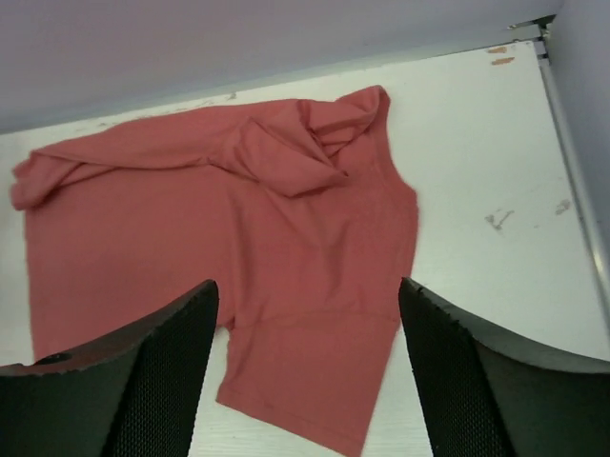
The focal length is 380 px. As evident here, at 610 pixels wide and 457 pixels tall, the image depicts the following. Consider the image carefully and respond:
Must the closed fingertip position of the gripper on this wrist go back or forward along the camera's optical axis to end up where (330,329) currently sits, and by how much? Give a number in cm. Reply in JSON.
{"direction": "forward", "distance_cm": 33.2}

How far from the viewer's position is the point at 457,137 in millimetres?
509

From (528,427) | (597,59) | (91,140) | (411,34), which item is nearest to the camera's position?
(528,427)

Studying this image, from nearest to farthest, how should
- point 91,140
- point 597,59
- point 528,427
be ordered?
point 528,427 → point 597,59 → point 91,140

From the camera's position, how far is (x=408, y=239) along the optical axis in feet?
1.605

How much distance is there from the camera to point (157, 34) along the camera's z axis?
0.492m

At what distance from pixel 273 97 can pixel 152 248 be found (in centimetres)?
28.9

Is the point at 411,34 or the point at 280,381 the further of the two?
the point at 411,34

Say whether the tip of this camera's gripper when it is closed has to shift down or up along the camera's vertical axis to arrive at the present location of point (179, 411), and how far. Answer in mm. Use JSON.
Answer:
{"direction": "down", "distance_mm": 32}

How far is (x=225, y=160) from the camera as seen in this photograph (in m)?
0.548

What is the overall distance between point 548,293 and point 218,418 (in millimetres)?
439

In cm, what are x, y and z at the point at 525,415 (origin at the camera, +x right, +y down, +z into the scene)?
(3.6, 3.1, 6.3)

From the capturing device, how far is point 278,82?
0.578 meters

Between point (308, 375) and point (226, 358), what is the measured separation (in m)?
0.112

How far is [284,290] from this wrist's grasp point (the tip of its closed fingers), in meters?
0.360

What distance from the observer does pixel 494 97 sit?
51.2 cm

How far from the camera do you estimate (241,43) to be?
1.708 ft

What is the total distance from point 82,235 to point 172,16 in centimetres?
34.8

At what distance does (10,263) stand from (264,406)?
1.528 feet

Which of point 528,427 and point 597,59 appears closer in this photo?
point 528,427

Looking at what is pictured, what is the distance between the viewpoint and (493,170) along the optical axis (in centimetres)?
49.1

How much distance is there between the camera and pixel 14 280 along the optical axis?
0.579 metres

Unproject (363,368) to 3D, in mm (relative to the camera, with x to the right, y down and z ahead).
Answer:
(63, 167, 464)

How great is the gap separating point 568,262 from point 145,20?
0.605m

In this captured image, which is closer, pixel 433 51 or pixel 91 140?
pixel 433 51

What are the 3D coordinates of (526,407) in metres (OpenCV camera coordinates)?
(0.036, 0.029, 0.063)

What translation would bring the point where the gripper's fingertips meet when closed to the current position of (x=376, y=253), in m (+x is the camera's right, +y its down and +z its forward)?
(0.086, 0.007, 0.343)
